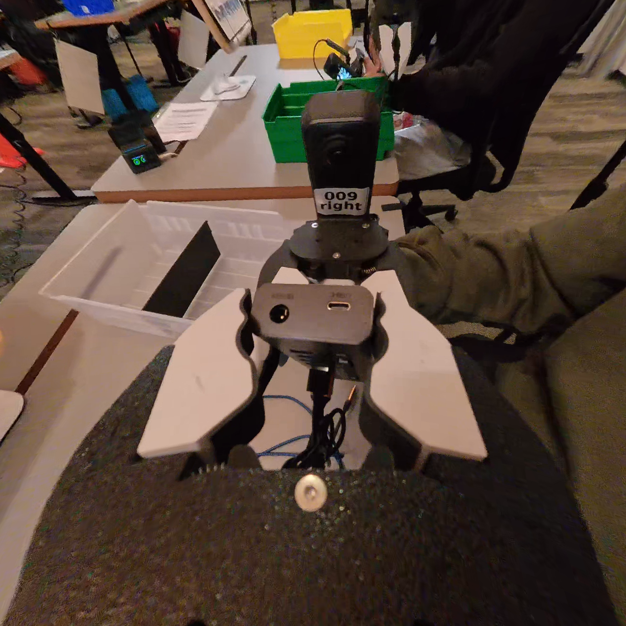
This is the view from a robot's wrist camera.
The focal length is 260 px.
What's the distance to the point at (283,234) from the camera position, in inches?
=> It's 17.2 in away.
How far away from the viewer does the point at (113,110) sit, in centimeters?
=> It's roughly 264.2 cm from the lens.
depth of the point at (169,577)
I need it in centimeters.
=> Its depth is about 4.0 cm.
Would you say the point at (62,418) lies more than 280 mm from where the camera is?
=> yes
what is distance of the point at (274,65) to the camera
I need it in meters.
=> Close to 1.090 m.
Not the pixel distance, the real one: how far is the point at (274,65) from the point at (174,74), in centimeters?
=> I'd say 317.7 cm.
